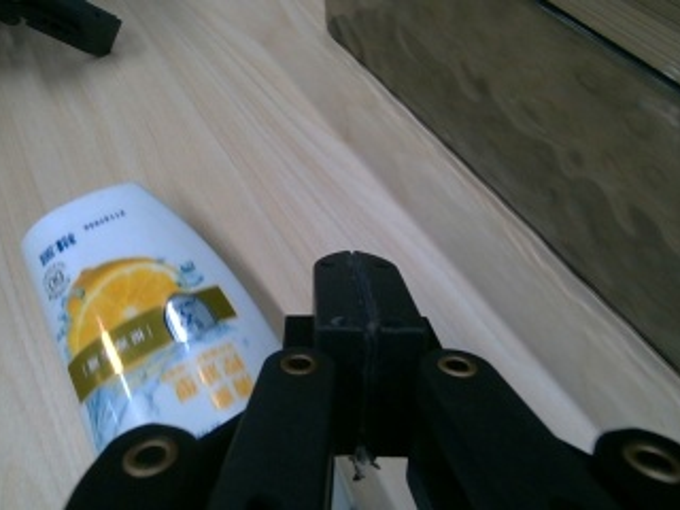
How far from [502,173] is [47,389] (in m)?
0.18

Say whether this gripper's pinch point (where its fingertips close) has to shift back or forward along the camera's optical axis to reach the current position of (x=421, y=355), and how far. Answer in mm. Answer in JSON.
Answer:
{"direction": "back", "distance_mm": 37}

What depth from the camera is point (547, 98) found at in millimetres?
139

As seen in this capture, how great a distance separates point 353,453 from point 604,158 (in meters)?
0.11

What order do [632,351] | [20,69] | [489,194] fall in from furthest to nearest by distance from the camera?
[20,69] > [489,194] > [632,351]

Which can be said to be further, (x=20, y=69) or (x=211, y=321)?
(x=20, y=69)

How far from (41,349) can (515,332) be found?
0.17 meters

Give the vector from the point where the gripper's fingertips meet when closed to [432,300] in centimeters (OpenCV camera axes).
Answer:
(3.2, 1.0, 5.6)

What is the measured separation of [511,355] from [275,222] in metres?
0.10

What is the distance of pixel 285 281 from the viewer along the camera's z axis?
175 millimetres

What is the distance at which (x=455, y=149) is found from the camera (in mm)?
194

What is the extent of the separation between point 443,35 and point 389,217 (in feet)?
0.22

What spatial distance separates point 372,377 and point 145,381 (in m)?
0.07

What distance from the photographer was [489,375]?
0.227 feet

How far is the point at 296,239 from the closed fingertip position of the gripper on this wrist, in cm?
7.4

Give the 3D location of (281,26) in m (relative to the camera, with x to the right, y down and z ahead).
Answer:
(-0.032, -0.123, 0.247)

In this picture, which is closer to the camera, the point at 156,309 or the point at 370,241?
the point at 156,309

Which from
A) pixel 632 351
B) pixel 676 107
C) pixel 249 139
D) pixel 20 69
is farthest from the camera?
pixel 20 69

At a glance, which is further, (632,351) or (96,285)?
(632,351)

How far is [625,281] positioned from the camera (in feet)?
0.49

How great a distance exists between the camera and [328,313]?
0.260 feet

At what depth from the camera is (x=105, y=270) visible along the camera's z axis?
0.455ft

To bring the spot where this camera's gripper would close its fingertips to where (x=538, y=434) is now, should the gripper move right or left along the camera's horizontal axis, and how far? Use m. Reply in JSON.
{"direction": "right", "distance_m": 0.024}

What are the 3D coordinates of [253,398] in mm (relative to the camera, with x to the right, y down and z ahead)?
(-12, 20, 62)

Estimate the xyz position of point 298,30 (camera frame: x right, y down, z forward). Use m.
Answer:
(-0.022, -0.119, 0.244)

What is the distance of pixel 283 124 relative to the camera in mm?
213

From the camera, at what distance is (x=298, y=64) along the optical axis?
0.23 meters
